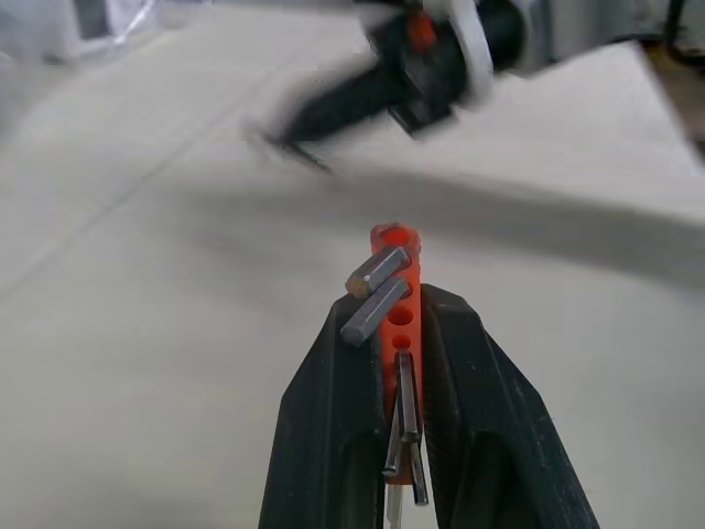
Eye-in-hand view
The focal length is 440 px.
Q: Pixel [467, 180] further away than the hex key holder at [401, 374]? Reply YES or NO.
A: YES
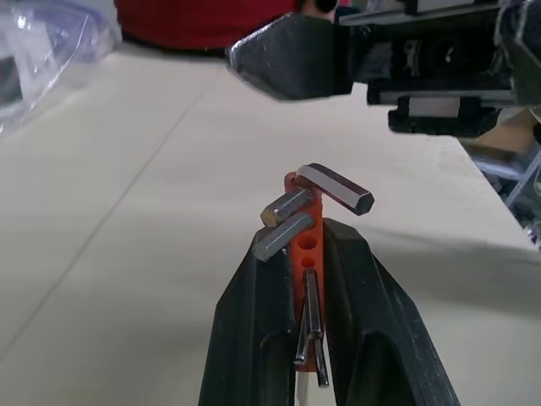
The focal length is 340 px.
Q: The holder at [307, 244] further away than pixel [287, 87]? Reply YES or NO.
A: NO
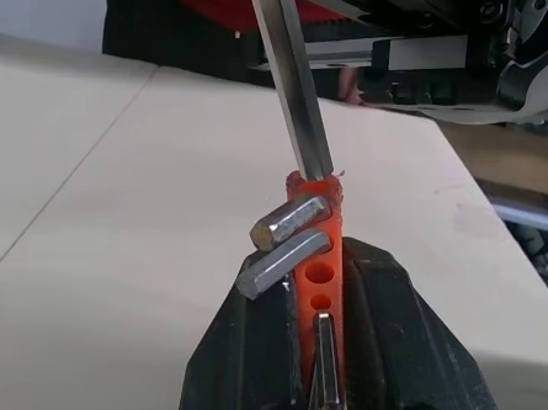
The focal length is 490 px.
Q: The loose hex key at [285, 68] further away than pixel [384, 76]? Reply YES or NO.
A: NO
